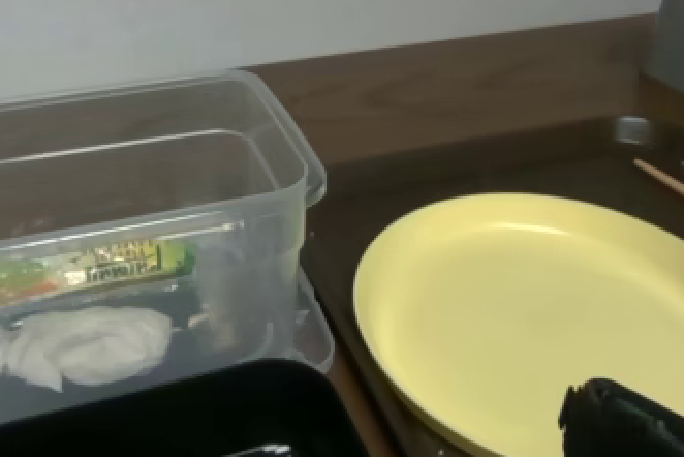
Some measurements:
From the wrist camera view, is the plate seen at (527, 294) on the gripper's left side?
No

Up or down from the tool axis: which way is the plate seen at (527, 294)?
down

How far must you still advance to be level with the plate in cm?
21.2

